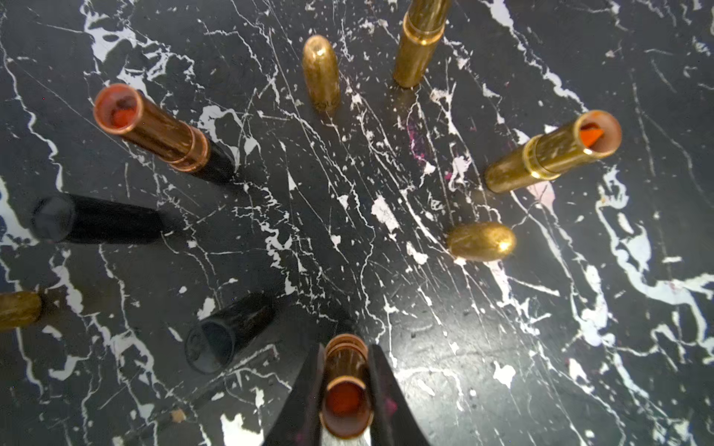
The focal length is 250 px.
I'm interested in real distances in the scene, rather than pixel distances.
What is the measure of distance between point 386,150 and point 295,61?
76 mm

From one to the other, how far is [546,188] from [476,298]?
0.073 metres

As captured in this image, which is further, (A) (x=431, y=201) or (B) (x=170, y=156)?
(A) (x=431, y=201)

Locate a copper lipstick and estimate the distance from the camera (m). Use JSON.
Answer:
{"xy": [344, 389], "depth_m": 0.078}

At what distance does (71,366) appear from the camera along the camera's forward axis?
0.136 m

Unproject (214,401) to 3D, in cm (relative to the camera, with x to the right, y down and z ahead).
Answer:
(-7.2, 9.2, 13.3)

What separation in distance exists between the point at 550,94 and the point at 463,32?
6.3cm

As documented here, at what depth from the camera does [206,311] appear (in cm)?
13.8

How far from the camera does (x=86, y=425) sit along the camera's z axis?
0.133 metres

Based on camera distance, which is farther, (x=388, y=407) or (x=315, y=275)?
(x=315, y=275)

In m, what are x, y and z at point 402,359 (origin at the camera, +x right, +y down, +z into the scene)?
(0.029, 0.072, 0.135)

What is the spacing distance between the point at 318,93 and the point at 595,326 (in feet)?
0.631

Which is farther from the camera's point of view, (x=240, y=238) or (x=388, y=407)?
(x=240, y=238)

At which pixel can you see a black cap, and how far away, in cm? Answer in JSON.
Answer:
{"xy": [228, 332], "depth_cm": 10.2}

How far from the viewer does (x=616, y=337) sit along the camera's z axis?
0.445 feet

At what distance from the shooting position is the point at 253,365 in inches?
5.31

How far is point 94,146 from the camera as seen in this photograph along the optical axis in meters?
0.147

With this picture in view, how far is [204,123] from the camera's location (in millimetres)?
148

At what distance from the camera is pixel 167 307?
0.138 meters
